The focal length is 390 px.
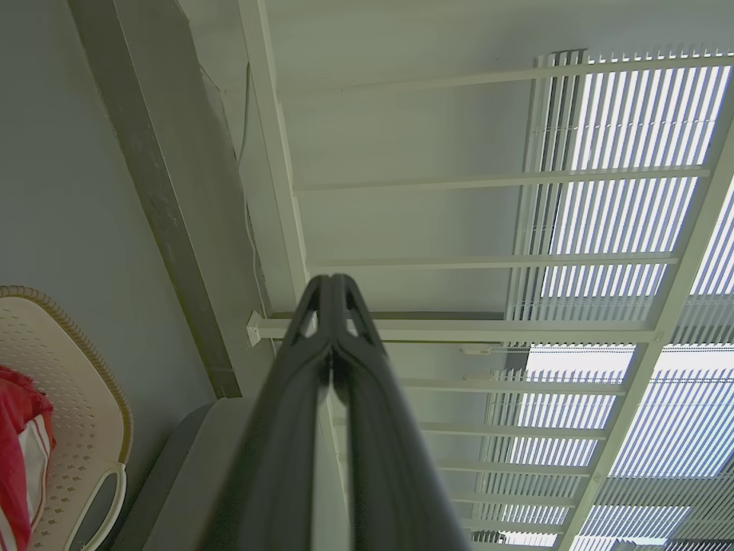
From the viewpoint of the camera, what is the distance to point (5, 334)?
361mm

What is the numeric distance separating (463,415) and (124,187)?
1118 mm

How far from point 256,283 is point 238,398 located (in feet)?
1.208

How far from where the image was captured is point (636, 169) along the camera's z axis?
2.620 ft

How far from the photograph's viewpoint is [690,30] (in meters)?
0.793

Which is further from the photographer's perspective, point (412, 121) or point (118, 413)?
point (412, 121)

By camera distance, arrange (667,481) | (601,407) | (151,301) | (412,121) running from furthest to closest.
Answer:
(667,481) > (601,407) > (412,121) > (151,301)

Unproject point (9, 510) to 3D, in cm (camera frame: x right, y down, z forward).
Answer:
(-34.8, 23.3, 33.0)

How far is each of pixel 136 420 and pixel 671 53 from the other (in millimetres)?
1263

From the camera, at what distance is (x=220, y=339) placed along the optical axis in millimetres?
872

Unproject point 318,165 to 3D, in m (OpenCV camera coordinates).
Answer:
(-0.126, -0.285, 0.995)

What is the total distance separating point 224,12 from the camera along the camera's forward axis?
0.720 m

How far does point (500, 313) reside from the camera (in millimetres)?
1130

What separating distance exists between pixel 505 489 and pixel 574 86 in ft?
4.080

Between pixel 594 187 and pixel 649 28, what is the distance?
0.319 meters

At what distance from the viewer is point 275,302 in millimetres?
1218

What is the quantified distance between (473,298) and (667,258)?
426 millimetres

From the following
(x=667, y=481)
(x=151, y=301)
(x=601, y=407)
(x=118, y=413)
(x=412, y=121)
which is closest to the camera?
(x=118, y=413)

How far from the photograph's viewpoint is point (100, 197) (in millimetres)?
579

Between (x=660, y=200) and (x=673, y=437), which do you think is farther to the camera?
(x=673, y=437)

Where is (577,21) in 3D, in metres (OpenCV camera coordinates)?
(0.415, -0.501, 0.788)

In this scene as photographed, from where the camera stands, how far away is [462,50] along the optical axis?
0.825 meters

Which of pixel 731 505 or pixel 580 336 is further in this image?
pixel 731 505
